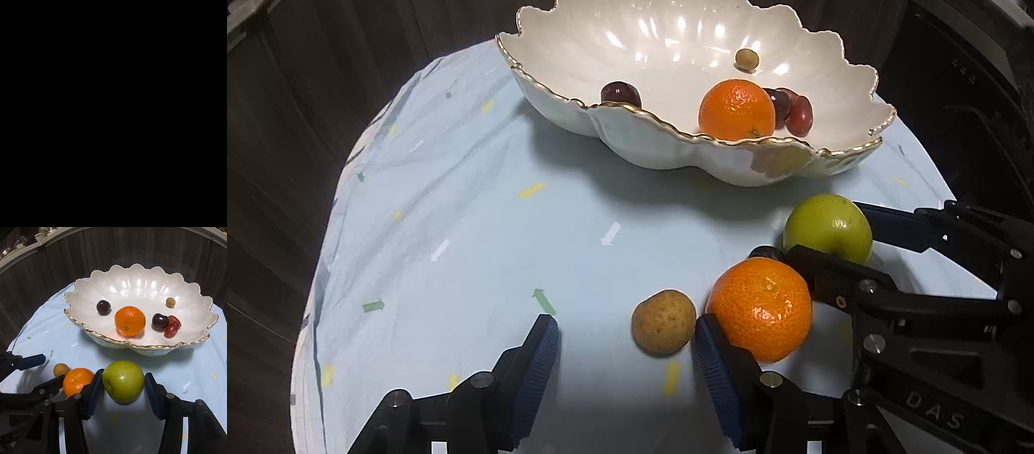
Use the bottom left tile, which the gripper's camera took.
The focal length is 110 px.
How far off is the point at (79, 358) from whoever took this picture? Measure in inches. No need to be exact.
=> 7 in
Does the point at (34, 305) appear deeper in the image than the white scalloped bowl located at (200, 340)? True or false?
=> true
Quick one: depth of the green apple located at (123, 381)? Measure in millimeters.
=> 98 mm
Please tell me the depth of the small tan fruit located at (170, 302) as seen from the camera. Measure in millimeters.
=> 206 mm
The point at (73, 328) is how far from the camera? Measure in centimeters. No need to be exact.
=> 21 cm
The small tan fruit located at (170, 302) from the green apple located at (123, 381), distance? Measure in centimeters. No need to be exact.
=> 20 cm
